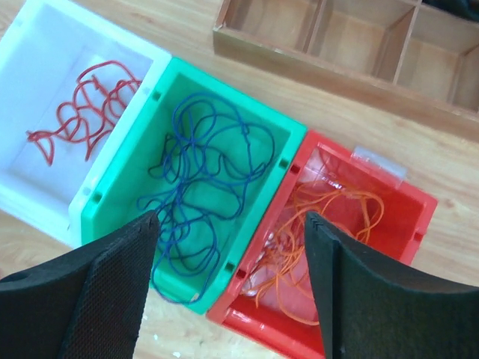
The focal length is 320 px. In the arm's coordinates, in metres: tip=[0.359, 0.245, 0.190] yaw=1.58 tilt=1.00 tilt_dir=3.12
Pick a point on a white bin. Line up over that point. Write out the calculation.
White bin: pixel (59, 39)
Going straight down, the gripper lands at: (230, 219)
Error right in the picture ≈ -0.154 m
Error up in the picture ≈ 0.158 m
Picture right, in the arm's axes = (cos(yaw), sin(yaw)) = (cos(1.58), sin(1.58)) = (-0.009, 1.000)
Picture up, in the arm's axes = (-sin(yaw), cos(yaw)) = (-1.000, -0.009)
Move = error right × picture right + error up × picture up = -0.154 × (-0.009, 1.000) + 0.158 × (-1.000, -0.009) = (-0.157, -0.155) m
New position = tip + move = (0.359, 0.245) + (-0.157, -0.155) = (0.202, 0.090) m
Length of the move = √((-0.157)² + (-0.155)²) = 0.221 m
Lined up before the move (within 0.02 m)? 0.221 ≥ 0.02, so no
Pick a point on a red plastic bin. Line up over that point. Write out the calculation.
Red plastic bin: pixel (290, 336)
Going straight down, the gripper lands at: (230, 219)
Error right in the picture ≈ 0.051 m
Error up in the picture ≈ -0.100 m
Picture right, in the arm's axes = (cos(yaw), sin(yaw)) = (cos(1.58), sin(1.58)) = (-0.009, 1.000)
Picture up, in the arm's axes = (-sin(yaw), cos(yaw)) = (-1.000, -0.009)
Move = error right × picture right + error up × picture up = 0.051 × (-0.009, 1.000) + (-0.100) × (-1.000, -0.009) = (0.100, 0.052) m
New position = tip + move = (0.359, 0.245) + (0.100, 0.052) = (0.459, 0.297) m
Length of the move = √(0.100² + 0.052²) = 0.113 m
Lined up before the move (within 0.02 m)? 0.113 ≥ 0.02, so no
